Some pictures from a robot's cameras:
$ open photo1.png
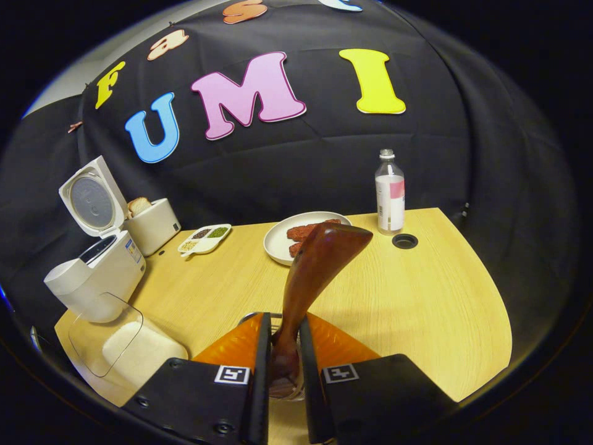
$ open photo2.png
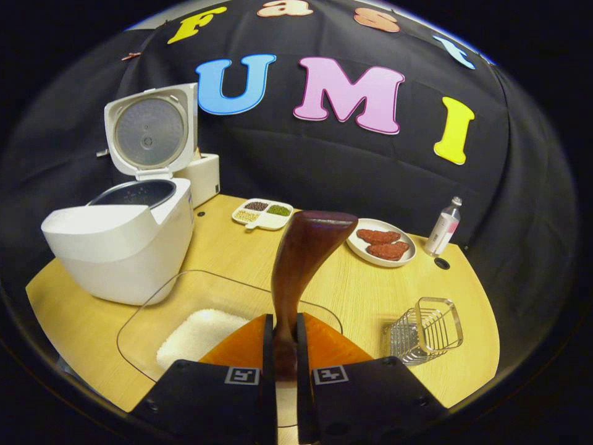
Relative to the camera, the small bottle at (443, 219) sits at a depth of 16.8 inches.
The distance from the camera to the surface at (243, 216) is 21.4 inches.
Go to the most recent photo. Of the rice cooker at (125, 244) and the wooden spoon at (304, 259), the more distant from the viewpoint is the rice cooker.
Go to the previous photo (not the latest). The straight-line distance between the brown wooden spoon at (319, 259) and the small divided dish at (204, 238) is 22.0 inches.
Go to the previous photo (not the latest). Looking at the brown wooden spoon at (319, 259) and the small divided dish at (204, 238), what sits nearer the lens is the brown wooden spoon.
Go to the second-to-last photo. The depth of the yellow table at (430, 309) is 7.8 inches.
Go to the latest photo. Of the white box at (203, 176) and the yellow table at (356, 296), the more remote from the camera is the white box.
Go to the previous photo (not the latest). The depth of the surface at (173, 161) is 25.4 inches.
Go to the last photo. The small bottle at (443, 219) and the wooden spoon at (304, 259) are 20.3 inches apart.
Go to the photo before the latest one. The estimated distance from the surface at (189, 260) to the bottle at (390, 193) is 20.7 inches.
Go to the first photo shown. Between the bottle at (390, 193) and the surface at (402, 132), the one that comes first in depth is the bottle at (390, 193).
